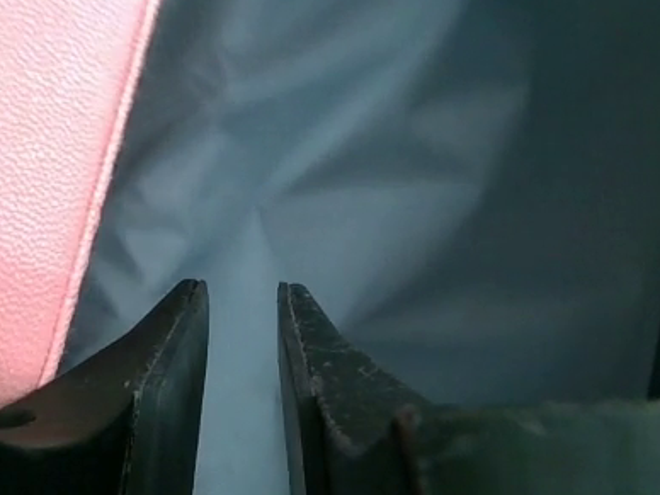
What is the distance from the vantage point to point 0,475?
4.3 centimetres

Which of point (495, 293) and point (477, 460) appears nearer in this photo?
point (477, 460)

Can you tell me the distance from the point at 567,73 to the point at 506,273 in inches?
2.97

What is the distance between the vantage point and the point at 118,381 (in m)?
0.09

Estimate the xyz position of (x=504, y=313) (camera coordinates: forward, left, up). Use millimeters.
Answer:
(229, -58, -22)

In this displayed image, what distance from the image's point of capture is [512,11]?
27.0cm

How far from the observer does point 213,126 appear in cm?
22.1

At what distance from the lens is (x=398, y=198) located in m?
0.26

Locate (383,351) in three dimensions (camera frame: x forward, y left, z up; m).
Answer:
(0.251, -0.019, -0.038)

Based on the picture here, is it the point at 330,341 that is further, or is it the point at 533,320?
the point at 533,320

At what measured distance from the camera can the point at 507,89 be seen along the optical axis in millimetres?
259

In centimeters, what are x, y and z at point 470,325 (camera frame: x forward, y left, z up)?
(23.7, -4.8, -2.7)

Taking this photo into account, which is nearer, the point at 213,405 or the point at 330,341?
the point at 330,341

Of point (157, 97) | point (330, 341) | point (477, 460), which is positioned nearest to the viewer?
point (477, 460)

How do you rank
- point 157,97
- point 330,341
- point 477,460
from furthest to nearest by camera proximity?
point 157,97 > point 330,341 > point 477,460

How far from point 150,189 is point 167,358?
4.86 inches

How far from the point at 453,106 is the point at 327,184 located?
0.197ft

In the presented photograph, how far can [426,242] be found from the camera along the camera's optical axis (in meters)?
0.26

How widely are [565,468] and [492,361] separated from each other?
19.8 centimetres

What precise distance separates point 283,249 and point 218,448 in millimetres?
74

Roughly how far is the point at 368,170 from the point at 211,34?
0.262 feet

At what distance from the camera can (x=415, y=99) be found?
27.1cm

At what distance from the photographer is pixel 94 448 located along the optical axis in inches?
2.34
